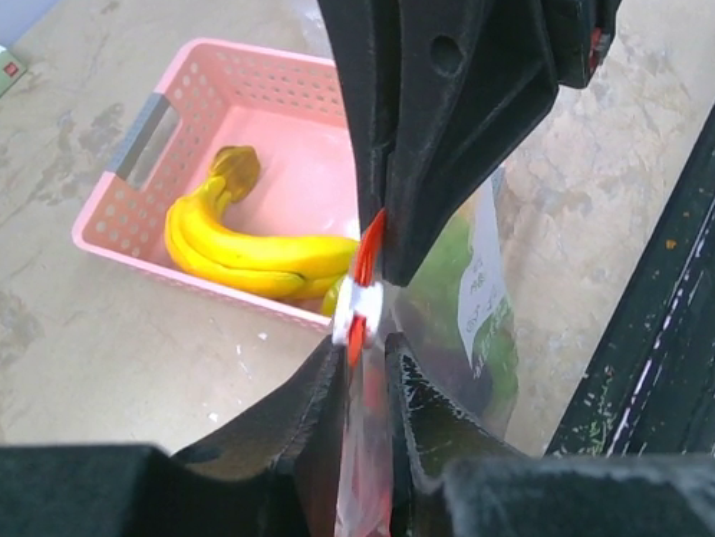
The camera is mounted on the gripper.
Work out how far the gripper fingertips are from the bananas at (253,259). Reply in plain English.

From the fingertips, the distance to the bananas at (253,259) comes to 0.269 m.

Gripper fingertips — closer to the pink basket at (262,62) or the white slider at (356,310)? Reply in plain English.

When the pink basket at (262,62) and the white slider at (356,310) are compared by distance to the fingertips, the closer is the white slider.

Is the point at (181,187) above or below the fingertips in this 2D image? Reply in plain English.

In the 2D image, the point at (181,187) is above the fingertips.

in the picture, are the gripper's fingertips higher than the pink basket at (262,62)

No.

